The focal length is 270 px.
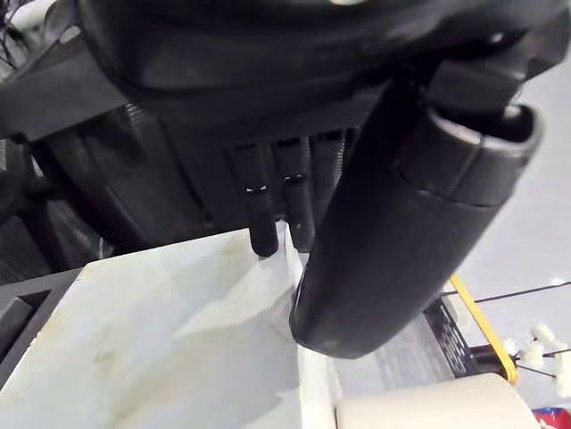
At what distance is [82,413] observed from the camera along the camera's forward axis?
0.393 feet

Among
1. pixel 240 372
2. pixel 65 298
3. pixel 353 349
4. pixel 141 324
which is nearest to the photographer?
pixel 353 349

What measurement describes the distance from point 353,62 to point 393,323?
0.05 m

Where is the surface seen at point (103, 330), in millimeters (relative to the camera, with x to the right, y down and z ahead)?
(-103, 55, 145)

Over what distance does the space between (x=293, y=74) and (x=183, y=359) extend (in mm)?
118

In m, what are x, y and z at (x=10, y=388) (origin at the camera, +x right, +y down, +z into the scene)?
(-0.153, 0.086, 0.140)

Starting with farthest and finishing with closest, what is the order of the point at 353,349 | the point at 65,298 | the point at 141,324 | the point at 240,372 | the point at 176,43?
the point at 65,298 > the point at 141,324 > the point at 240,372 > the point at 353,349 > the point at 176,43

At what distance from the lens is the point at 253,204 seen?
0.13 metres

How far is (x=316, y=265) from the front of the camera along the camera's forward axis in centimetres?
6.2

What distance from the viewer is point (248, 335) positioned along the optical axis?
0.381ft

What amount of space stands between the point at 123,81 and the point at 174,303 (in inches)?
4.59

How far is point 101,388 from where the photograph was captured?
0.12 meters

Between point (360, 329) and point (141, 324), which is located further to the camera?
point (141, 324)

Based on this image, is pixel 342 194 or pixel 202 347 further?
pixel 202 347

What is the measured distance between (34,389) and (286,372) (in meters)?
0.14

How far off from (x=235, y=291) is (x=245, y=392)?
0.160 feet

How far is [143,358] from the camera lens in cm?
12.2

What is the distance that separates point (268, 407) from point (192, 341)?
0.05 m

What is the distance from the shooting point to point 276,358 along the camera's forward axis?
10.5 cm

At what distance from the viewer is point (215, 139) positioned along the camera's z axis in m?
0.07

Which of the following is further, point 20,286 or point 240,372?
point 20,286

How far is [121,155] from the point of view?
16.90 inches

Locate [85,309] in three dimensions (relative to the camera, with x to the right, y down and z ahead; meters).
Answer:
(-0.127, 0.050, 0.163)
